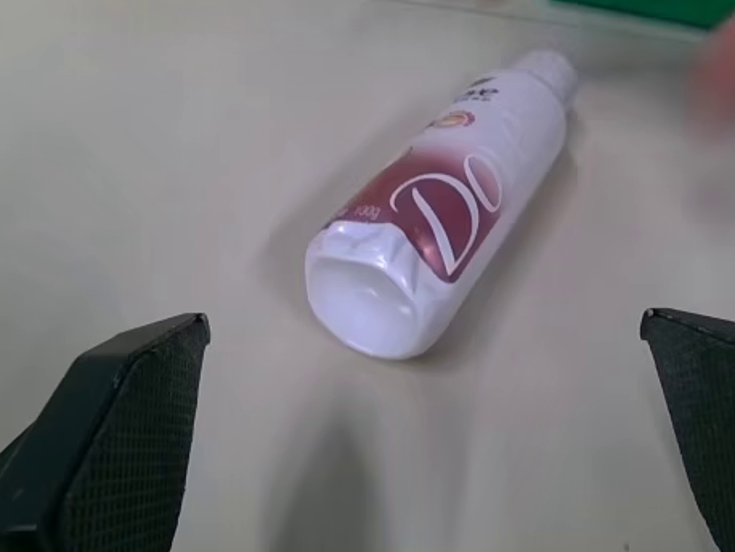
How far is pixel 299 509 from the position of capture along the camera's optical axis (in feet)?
0.418

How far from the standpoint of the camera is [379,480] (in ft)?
0.442

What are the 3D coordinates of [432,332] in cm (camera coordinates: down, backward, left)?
(1.4, -15.2, -1.6)

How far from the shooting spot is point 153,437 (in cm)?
7.4

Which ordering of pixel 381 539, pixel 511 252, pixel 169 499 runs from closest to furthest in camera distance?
1. pixel 169 499
2. pixel 381 539
3. pixel 511 252

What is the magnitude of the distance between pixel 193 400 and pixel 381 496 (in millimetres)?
56

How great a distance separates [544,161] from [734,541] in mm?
145

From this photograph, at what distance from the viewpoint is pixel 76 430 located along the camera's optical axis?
6.2 centimetres

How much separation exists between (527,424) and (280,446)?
0.190 feet

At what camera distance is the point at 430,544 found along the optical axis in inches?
4.91

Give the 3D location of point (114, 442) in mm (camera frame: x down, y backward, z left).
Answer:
(17, -65, 26)

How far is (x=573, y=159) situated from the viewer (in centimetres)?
23.8

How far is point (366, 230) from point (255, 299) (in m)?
0.044

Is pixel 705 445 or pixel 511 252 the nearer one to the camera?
pixel 705 445

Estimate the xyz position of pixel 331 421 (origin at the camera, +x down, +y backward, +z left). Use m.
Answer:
(0.034, -0.146, 0.008)

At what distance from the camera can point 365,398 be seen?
152 millimetres

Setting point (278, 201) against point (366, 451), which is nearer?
point (366, 451)

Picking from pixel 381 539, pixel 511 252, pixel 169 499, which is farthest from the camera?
pixel 511 252

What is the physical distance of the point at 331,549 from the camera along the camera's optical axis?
12.2 centimetres

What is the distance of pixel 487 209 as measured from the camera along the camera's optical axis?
6.58 inches

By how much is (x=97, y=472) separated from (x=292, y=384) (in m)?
0.092

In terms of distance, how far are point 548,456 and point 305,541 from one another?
57mm

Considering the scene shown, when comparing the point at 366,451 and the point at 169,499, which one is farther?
the point at 366,451
